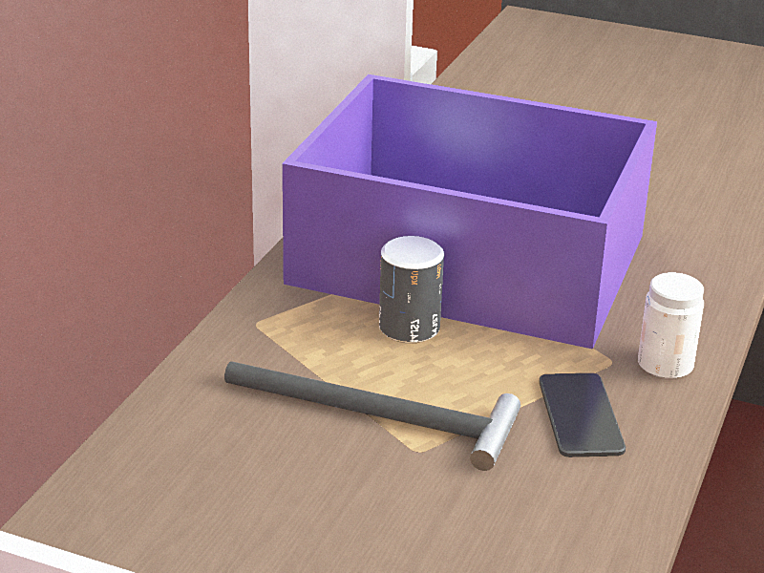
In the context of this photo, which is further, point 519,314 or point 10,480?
point 10,480

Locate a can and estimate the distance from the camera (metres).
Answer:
[411, 289], 1.726 metres

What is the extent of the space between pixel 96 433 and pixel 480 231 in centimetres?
50.0

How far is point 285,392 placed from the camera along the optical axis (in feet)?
5.434

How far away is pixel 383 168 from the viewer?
6.843 feet

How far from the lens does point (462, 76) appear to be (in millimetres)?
2471

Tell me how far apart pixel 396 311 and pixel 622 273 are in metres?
0.326

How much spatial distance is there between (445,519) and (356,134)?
0.681 m

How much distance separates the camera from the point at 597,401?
166.1 centimetres

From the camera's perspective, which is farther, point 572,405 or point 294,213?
point 294,213

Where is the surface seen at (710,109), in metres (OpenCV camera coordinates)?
(0.527, -0.285, 2.382)

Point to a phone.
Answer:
[581, 415]

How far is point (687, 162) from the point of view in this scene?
221.1 centimetres

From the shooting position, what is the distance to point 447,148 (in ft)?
6.677

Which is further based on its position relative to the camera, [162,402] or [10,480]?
[10,480]

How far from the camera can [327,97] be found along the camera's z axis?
10.051 feet

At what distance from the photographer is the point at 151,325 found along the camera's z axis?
3.171 m

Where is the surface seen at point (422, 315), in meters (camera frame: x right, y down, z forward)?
(0.048, 0.034, 1.747)

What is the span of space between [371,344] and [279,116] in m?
1.445
